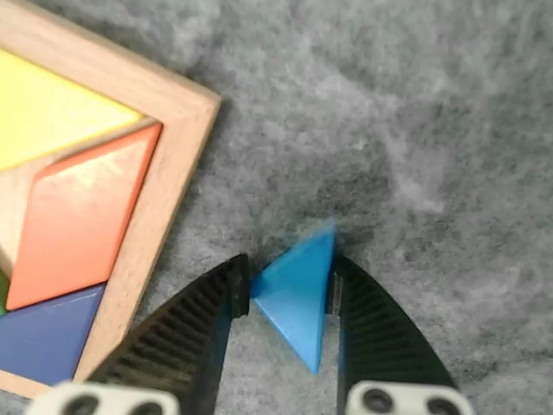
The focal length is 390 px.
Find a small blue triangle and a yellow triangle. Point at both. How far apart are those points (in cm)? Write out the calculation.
Small blue triangle: pixel (289, 290), depth ≈ 11.1 cm
Yellow triangle: pixel (50, 114), depth ≈ 9.3 cm
Gap in the image plane ≈ 7.3 cm
Depth gap = 11.1 - 9.3 = 1.8 cm
Distance = sqrt(gap in the image plane^2 + depth gap^2) = sqrt(7.3^2 + 1.8^2) = 7.5 cm
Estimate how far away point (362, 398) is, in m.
0.073
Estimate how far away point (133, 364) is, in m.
0.082
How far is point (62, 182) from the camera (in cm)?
10.1
